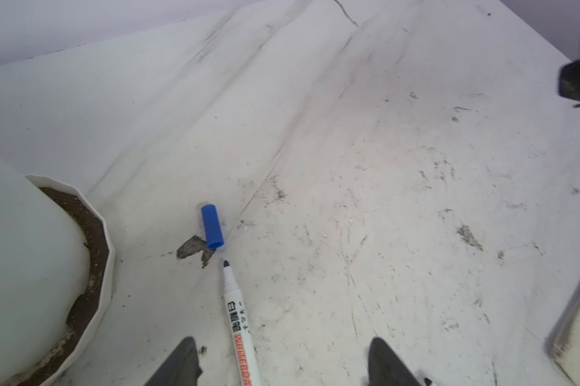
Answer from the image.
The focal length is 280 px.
In this image, the white-barrelled pen sits on the gripper's left.
Along where the gripper points, the separation between its tips and the loose blue pen cap is 13.6cm.
To be level with the white-barrelled pen, the gripper must still advance 7.7cm.
The side-to-side move that centers the gripper on the loose blue pen cap is 6.2cm to the left.
